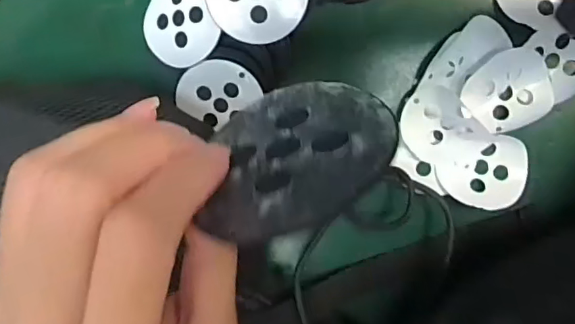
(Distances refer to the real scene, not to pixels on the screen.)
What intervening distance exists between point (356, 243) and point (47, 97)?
0.754 ft

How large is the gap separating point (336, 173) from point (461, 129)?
0.239 m

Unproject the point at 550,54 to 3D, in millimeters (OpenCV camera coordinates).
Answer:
(173, -71, 338)

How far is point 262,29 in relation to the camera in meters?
0.319

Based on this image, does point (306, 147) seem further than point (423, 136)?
No

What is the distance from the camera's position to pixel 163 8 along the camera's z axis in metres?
0.337

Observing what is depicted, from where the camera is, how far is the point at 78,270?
0.381ft

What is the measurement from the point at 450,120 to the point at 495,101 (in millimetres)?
31

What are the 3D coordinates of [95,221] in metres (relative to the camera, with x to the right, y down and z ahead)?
(-0.044, 0.014, 0.117)

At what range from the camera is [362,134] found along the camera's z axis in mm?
138

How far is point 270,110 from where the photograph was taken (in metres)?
0.162

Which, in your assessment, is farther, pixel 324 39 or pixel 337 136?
pixel 324 39

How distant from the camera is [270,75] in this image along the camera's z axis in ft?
1.108

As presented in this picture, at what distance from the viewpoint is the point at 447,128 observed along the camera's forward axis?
34.4 centimetres

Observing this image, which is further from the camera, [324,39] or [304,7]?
[324,39]

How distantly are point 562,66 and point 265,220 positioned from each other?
29.6 centimetres

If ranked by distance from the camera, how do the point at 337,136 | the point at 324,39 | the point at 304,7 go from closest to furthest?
the point at 337,136
the point at 304,7
the point at 324,39

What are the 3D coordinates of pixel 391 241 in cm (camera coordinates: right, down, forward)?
(7.4, 5.6, 36.3)

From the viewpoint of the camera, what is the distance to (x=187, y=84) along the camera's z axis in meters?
0.345

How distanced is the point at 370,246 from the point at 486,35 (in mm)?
162

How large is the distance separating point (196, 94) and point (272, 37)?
6.6 cm

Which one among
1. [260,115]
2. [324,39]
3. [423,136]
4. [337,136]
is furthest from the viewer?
[324,39]

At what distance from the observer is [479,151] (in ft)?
1.147
